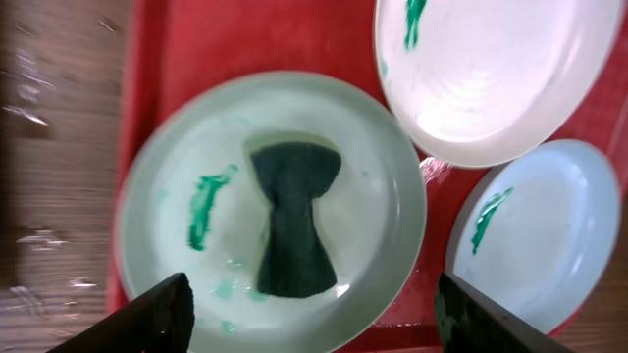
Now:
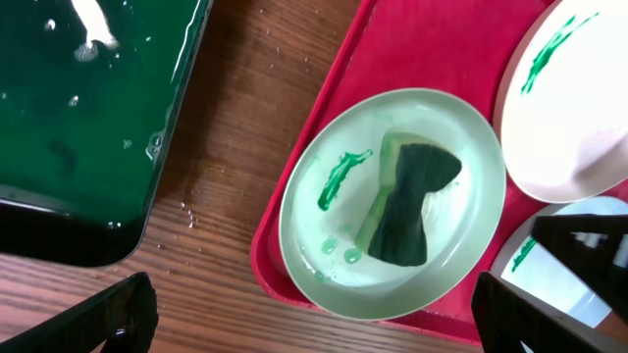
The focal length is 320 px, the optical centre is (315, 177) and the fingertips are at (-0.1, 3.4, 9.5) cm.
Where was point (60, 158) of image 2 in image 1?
out of view
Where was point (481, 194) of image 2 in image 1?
[397, 179]
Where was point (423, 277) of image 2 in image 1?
[360, 293]
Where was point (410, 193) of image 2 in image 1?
[285, 207]
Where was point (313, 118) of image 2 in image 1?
[127, 144]
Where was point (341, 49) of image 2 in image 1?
[134, 49]
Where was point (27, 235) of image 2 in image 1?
out of view
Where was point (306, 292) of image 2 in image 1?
out of view
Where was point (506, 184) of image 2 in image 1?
[422, 161]
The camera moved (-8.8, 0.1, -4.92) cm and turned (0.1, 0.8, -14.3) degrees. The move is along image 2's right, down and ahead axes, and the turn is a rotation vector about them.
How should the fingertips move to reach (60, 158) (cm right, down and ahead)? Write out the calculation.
In image 1: out of view, so can't triangulate
Depth ~ 18.4 cm
Right of the camera ~ -14.9 cm
Down from the camera ~ -1.1 cm
Offset = (right, down, depth) - fingertips = (-14.9, -1.1, 18.4) - (-0.1, 3.4, 9.5) = (-14.8, -4.5, 8.9) cm
If I closed now, would that point be between the fingertips? no
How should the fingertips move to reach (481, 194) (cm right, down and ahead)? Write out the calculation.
In image 1: (397, 179)
Lens distortion: small
With the camera's turn undone = (397, 179) rotated by (-0.1, -0.8, 14.3) degrees = (389, 199)
Disparity in x = 389 - 481 = -92 px
Pixels from centre = 389 - 315 = 74 px
Depth = (focal length * move right - pixels from centre * move ahead) / disparity = (320 * (-8.8) - 74 * (-4.92)) / (-92) = (-2816 - (-364.08)) / (-92) = -2451.92 / (-92) = 26.7 cm
Right of the camera = (x - centre x) * depth / focal length = (481 - 315) * 26.7 / 320 = 13.9 cm
Down from the camera = (y - centre y) * depth / focal length = (194 - 177) * 26.7 / 320 = 1.4 cm
Offset = (right, down, depth) - fingertips = (13.9, 1.4, 26.7) - (-0.1, 3.4, 9.5) = (14.0, -2.0, 17.2) cm
If I closed now, would that point be between the fingertips? no
